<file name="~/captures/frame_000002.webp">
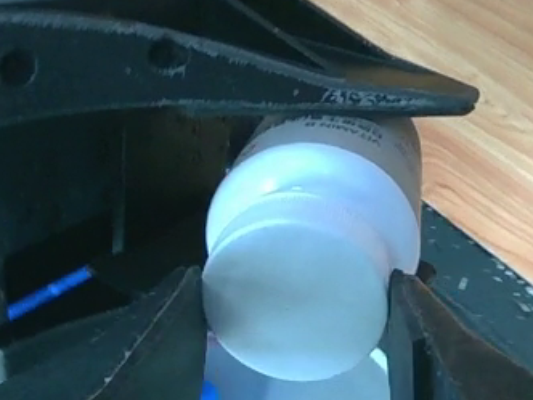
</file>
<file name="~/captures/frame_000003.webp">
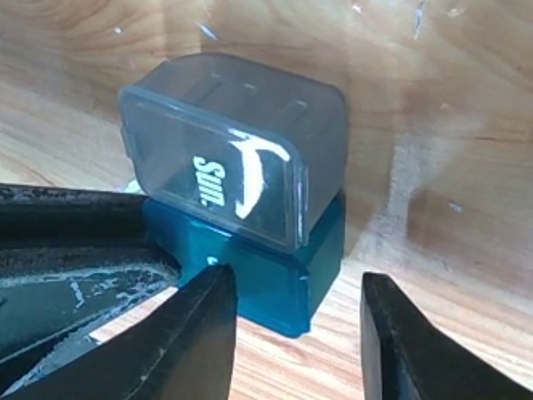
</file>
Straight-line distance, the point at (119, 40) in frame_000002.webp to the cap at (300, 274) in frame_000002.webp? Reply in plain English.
Going straight from the point at (119, 40) in frame_000002.webp to the cap at (300, 274) in frame_000002.webp covers 0.064 m.
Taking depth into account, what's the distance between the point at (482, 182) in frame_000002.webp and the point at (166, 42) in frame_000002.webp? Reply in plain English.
The point at (482, 182) in frame_000002.webp and the point at (166, 42) in frame_000002.webp are 0.302 m apart.
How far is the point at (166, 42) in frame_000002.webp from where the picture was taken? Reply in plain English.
The range from the camera to the point at (166, 42) in frame_000002.webp is 0.156 m.
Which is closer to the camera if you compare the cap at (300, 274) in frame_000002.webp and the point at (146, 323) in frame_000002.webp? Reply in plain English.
Looking at the cap at (300, 274) in frame_000002.webp and the point at (146, 323) in frame_000002.webp, the camera sits closer to the point at (146, 323) in frame_000002.webp.
